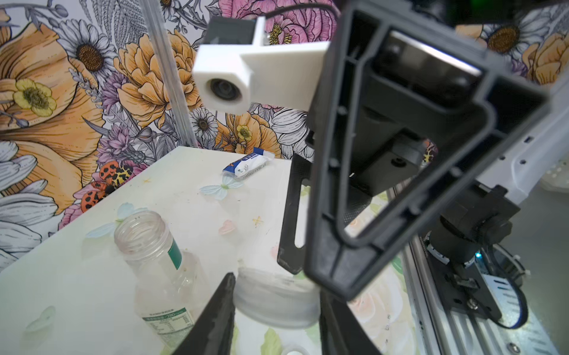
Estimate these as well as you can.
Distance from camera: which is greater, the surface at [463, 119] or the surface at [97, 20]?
The surface at [97, 20].

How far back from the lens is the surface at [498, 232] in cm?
26.2 cm.

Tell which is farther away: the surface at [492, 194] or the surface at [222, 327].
The surface at [492, 194].

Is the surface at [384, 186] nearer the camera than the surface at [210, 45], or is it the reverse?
The surface at [210, 45].

